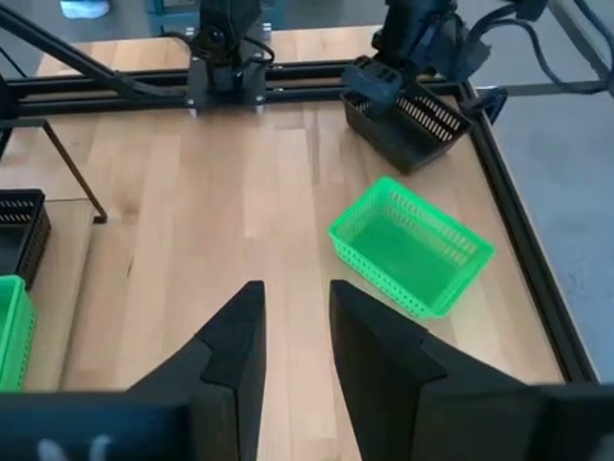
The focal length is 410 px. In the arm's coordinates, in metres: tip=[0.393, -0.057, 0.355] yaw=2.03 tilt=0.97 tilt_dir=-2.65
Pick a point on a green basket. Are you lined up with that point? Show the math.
Green basket: at (406, 245)
Where the gripper would land if lowered vertically: (292, 454)
Gap right in the image ≈ 0.150 m
Gap up in the image ≈ 0.227 m
Image right, in the arm's axes = (cos(yaw), sin(yaw)) = (cos(2.03), sin(2.03)) = (-0.443, 0.896)
Image up, in the arm's axes = (-sin(yaw), cos(yaw)) = (-0.896, -0.443)
Move = gap right · image right + gap up · image up = 0.150 · (-0.443, 0.896) + 0.227 · (-0.896, -0.443) = (-0.270, 0.034) m
Goal = tip + move = (0.393, -0.057) + (-0.270, 0.034) = (0.123, -0.023) m
Distance to move = √((-0.270)² + 0.034²) = 0.272 m
Lined up (within 0.02 m)? 0.272 ≥ 0.02, so no
